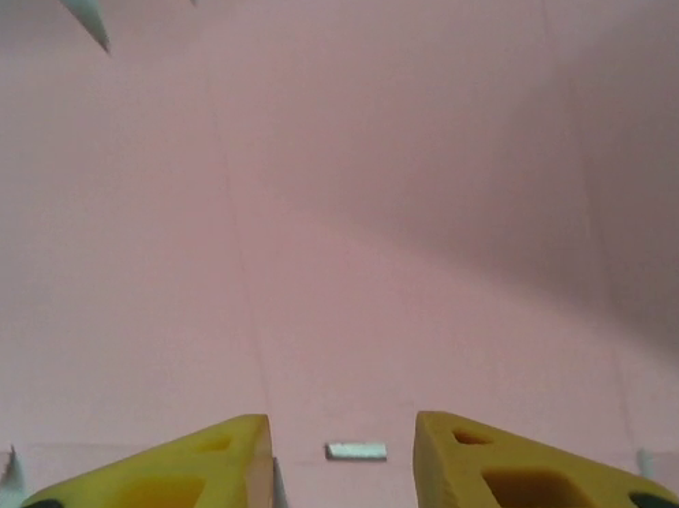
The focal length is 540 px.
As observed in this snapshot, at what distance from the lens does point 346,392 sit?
0.159 metres

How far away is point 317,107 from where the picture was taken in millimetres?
156

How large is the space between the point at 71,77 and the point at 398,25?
13.3 centimetres

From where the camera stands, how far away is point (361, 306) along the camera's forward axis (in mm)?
154

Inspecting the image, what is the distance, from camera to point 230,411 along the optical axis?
0.179 m

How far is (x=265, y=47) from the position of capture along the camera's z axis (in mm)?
163

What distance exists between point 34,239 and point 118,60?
0.084 meters

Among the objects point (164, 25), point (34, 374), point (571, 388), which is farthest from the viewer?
point (34, 374)

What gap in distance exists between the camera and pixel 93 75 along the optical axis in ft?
0.647

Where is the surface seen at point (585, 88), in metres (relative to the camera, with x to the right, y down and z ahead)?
(0.058, -0.039, 0.125)

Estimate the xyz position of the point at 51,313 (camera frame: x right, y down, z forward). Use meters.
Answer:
(-0.118, 0.024, 0.217)

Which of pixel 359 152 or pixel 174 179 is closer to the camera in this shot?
pixel 359 152

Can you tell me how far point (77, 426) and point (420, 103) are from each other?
0.598ft

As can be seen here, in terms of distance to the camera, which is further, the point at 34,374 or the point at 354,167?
the point at 34,374

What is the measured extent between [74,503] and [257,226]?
0.112 meters

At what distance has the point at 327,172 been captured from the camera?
0.156 metres

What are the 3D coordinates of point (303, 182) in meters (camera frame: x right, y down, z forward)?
(-0.011, -0.021, 0.160)

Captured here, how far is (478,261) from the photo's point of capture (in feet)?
0.455

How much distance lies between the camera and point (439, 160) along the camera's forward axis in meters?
0.141

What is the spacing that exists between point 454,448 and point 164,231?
0.139 meters

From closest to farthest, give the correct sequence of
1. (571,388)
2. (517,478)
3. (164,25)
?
(517,478) → (571,388) → (164,25)

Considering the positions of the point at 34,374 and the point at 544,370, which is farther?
the point at 34,374

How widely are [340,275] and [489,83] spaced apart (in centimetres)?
6.6
